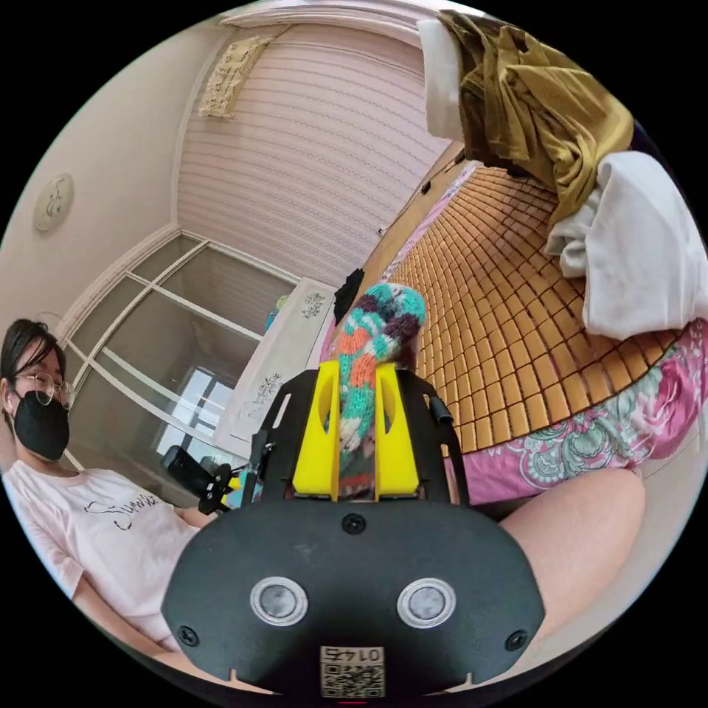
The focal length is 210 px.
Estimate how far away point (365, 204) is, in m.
1.535
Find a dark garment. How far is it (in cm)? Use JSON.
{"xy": [345, 296], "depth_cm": 176.2}
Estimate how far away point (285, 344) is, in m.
1.706
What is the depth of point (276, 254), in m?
2.045
